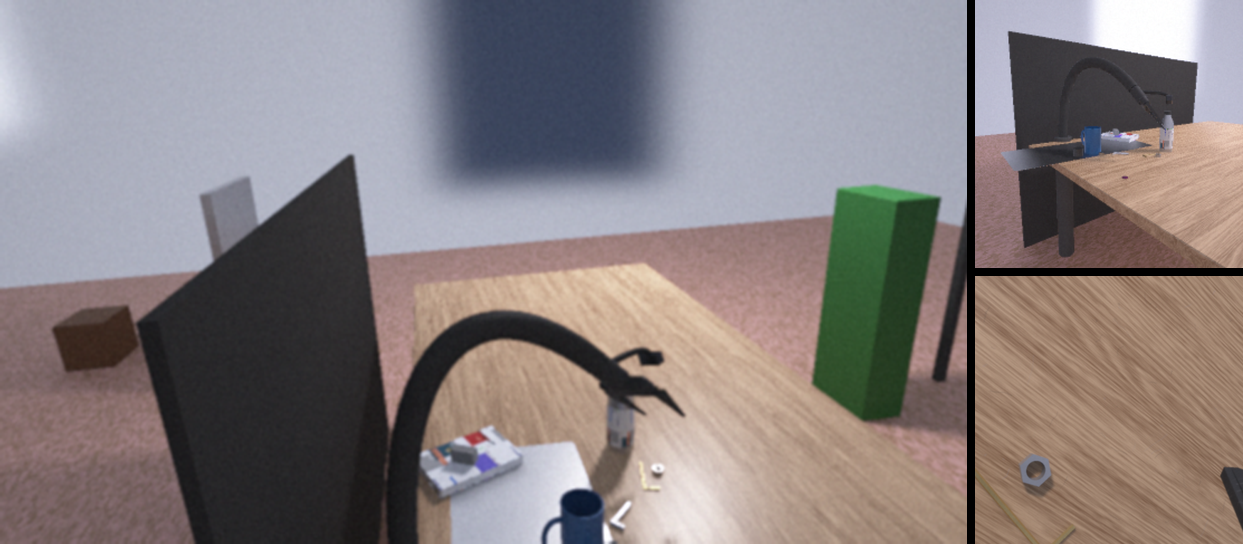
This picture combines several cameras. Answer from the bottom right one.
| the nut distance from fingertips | 11.4 centimeters |
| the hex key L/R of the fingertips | left |
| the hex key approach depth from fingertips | 4.8 centimeters |
